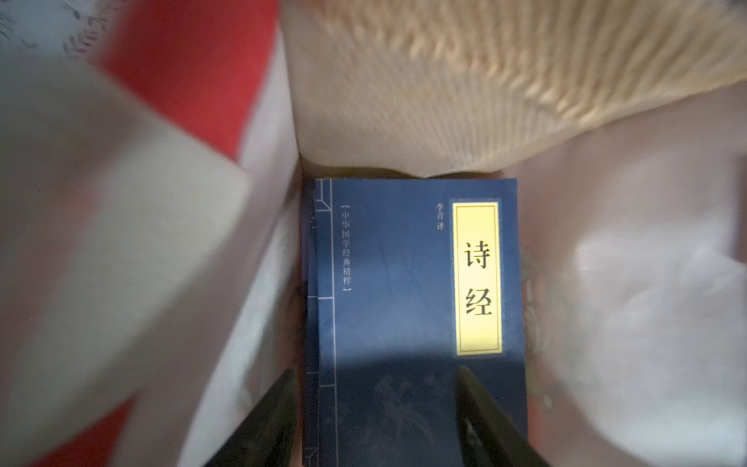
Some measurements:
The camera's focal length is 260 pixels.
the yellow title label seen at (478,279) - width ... 3 cm
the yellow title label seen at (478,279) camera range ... 15 cm
